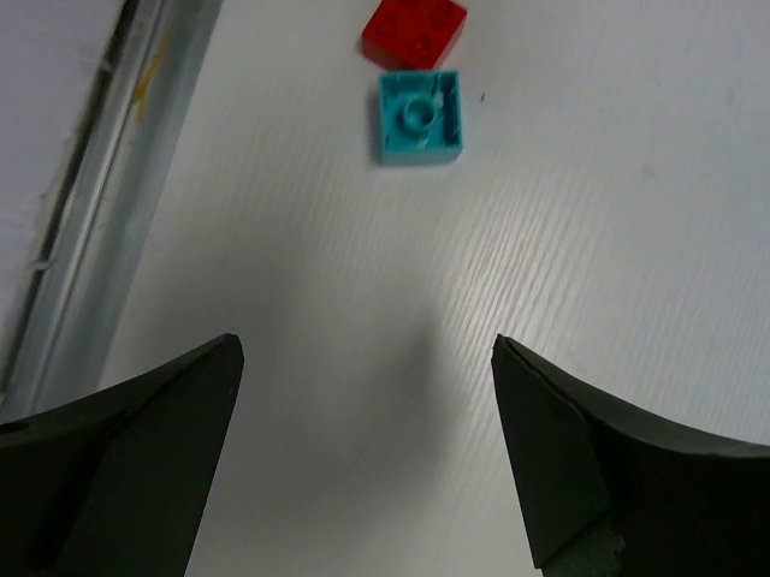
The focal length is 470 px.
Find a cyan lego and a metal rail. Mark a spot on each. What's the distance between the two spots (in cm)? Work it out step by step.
Cyan lego: at (420, 116), depth ≈ 18.7 cm
Metal rail: at (113, 206), depth ≈ 20.5 cm
Gap in the image plane ≈ 13.7 cm
Depth gap = 20.5 - 18.7 = 1.8 cm
Straight-line distance = √(gap in the image plane² + depth gap²) = √(13.7² + 1.8²) = 13.8 cm
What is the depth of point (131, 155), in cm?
20.4
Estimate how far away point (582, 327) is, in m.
0.207
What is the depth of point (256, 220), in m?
0.204
